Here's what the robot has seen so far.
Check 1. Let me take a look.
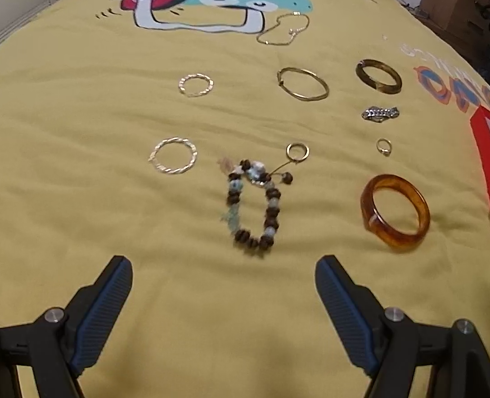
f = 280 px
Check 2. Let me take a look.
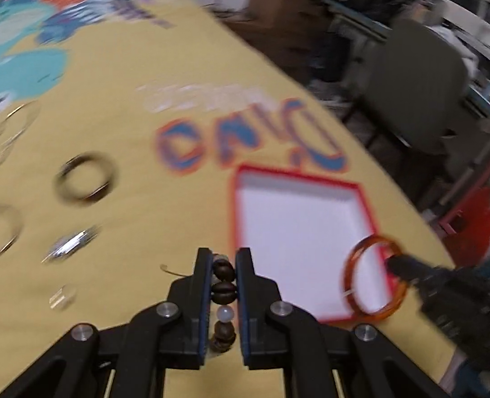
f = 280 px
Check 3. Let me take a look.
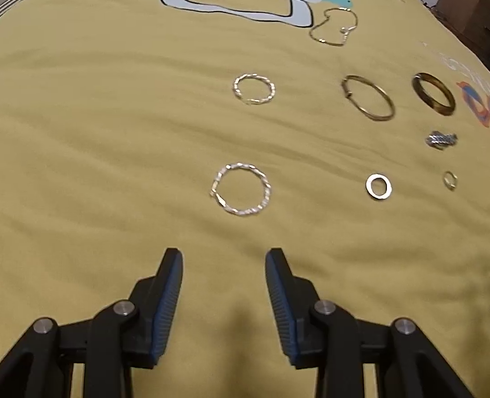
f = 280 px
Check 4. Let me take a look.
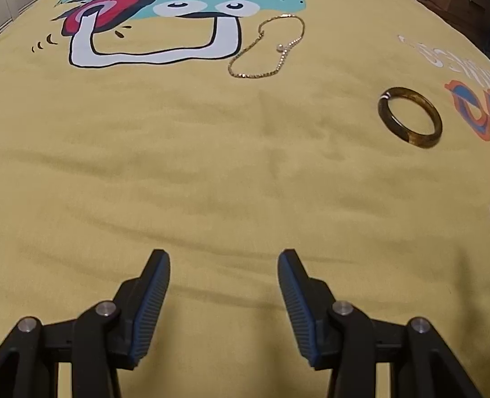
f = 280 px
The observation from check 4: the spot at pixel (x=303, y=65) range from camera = 0.267 m
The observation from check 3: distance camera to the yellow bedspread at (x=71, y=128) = 0.193 m
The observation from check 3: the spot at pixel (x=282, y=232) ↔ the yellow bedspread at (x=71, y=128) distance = 0.188 m
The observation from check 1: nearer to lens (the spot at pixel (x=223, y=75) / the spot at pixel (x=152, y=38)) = the spot at pixel (x=223, y=75)
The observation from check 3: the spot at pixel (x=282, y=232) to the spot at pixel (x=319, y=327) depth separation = 0.107 m
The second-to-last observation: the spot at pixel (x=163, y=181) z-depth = 0.185 m
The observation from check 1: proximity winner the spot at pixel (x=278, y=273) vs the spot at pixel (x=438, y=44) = the spot at pixel (x=278, y=273)
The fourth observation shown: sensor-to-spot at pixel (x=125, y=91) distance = 0.237 m
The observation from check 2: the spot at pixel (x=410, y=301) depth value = 0.337 m
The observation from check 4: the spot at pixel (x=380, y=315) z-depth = 0.149 m
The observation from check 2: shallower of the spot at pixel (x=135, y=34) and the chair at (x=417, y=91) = the spot at pixel (x=135, y=34)
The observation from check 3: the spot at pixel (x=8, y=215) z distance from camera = 0.150 m
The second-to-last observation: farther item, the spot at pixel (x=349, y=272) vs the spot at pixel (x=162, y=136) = the spot at pixel (x=162, y=136)
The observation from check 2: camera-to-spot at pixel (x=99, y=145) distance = 0.348 m
